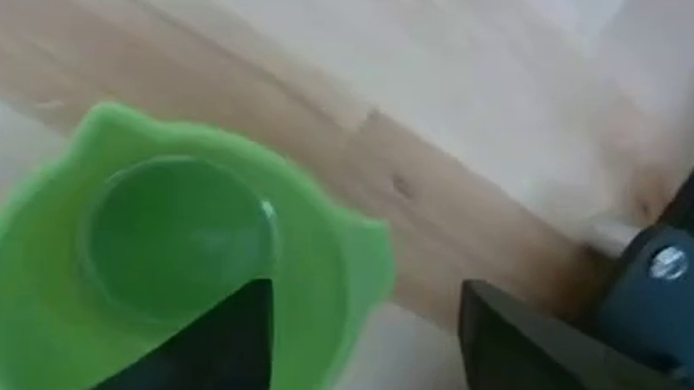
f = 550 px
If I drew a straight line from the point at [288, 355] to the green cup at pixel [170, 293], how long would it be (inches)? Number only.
1.4
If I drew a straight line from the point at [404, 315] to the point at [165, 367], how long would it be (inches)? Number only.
4.2
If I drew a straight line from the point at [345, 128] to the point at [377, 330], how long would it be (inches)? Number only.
2.4
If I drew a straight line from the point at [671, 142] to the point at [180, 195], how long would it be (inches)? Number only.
5.9
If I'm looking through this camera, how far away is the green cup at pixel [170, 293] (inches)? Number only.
5.0
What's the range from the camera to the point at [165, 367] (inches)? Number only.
2.6
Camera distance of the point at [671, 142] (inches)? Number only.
7.0
